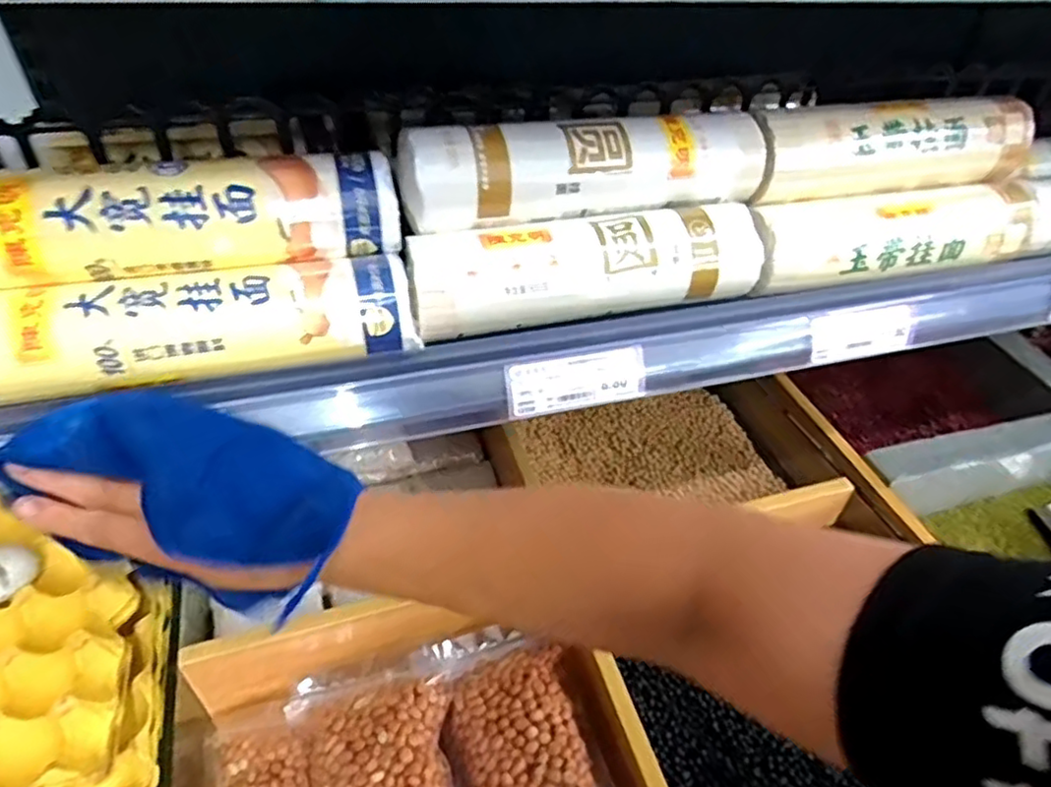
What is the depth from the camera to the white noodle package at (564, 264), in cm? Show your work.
Edges: (410, 291), (763, 242)
Real size across the line of sight ≈ 23.6 cm
Apparent size = sqrt((763 - 410)^2 + (291 - 242)^2) = 356 px
Focal length ≈ 660 px
Depth = focal length * real size / apparent size = 660 * 23.6 / 356 = 43.8 cm
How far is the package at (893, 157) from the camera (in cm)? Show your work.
Edges: (766, 158), (1034, 134)
Real size across the line of sight ≈ 20.2 cm
Apparent size = sqrt((1034 - 766)^2 + (158 - 134)^2) = 269 px
Depth = focal length * real size / apparent size = 660 * 20.2 / 269 = 49.6 cm
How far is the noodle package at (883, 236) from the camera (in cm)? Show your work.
Edges: (764, 251), (1050, 215)
Real size across the line of sight ≈ 22.0 cm
Apparent size = sqrt((1050 - 764)^2 + (251 - 215)^2) = 288 px
Depth = focal length * real size / apparent size = 660 * 22.0 / 288 = 50.4 cm
